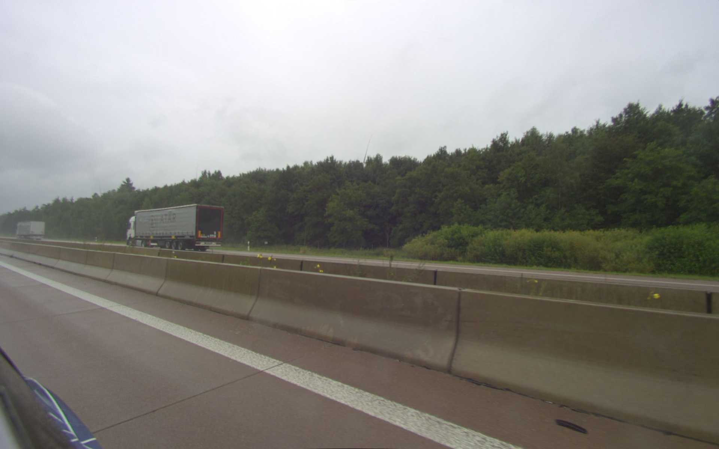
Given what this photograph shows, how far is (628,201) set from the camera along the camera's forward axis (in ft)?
110

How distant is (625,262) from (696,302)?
794 inches

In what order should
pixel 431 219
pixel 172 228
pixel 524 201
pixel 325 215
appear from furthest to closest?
pixel 325 215 → pixel 431 219 → pixel 524 201 → pixel 172 228

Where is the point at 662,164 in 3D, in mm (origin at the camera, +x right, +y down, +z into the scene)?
(26792, -4935, 32430)

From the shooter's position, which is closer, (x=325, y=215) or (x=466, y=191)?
(x=466, y=191)

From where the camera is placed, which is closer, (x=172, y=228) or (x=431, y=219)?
(x=172, y=228)

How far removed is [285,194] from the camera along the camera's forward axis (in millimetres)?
71992

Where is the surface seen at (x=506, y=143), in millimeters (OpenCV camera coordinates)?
(23247, -11908, 57136)

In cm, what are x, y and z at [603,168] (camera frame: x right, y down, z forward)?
(2530, -540, 3780)

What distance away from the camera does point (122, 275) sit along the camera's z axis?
995 cm

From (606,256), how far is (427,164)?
117ft

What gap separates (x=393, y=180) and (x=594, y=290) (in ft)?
192

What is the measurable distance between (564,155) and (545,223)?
24.3ft

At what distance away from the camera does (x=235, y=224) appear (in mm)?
32306

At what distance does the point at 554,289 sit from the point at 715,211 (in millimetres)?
34726

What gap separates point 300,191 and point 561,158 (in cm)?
4589

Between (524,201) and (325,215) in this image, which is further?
(325,215)

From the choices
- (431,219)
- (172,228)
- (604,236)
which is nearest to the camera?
(604,236)

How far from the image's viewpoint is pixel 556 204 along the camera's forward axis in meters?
39.0

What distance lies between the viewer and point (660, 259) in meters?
20.0

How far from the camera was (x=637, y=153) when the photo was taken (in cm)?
3497

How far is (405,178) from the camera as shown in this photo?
5905 cm

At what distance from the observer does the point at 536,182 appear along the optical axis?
135ft
